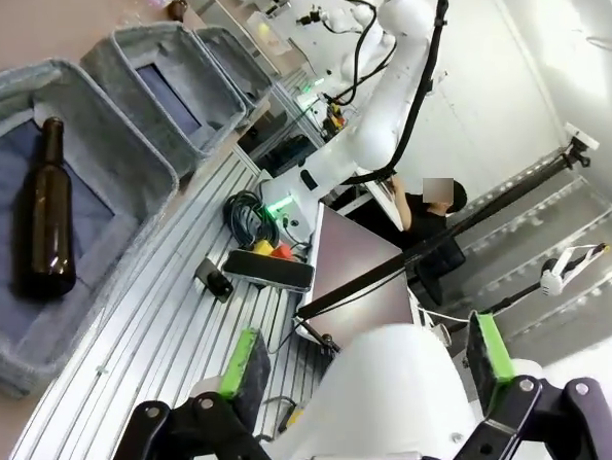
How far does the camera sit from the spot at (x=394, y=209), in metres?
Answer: 2.471 m
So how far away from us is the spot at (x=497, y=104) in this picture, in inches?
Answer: 127.8 in
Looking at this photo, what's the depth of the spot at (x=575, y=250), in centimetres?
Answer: 118.5 cm
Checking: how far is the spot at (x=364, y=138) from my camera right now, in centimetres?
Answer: 84.9 cm
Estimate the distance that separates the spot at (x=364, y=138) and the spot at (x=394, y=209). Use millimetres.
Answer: 1688 mm
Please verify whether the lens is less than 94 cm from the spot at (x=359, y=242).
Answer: no
